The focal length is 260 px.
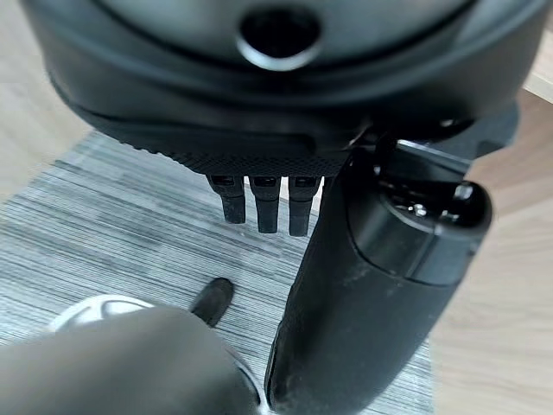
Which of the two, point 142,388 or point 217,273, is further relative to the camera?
point 217,273

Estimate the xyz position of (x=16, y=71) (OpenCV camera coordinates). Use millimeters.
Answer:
(-408, -219, 383)

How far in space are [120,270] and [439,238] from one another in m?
0.634

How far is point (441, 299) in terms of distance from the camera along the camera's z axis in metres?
0.060

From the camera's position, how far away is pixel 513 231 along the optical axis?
1.245 feet

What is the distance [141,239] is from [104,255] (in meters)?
0.073

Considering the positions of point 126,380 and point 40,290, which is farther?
point 40,290

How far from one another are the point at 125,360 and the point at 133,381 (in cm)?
1.0

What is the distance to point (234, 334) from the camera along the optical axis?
556mm

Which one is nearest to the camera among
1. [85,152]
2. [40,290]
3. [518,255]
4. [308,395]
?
[308,395]

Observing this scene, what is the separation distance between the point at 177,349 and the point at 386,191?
133 mm

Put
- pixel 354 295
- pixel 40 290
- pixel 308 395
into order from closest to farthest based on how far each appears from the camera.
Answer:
pixel 354 295 < pixel 308 395 < pixel 40 290

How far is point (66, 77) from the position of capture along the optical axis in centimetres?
5.0

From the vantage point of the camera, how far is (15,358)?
98mm

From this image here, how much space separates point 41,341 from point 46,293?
0.545m

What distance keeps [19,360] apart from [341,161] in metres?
0.139

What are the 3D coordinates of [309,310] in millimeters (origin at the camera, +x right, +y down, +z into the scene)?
(6, 28, 77)

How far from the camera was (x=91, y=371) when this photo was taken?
0.103 m

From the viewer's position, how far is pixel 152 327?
0.138 meters

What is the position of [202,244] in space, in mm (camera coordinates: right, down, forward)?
(-197, 62, 601)

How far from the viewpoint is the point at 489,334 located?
0.402 m

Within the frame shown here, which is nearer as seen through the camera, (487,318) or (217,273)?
(487,318)

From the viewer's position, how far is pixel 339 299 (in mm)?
67
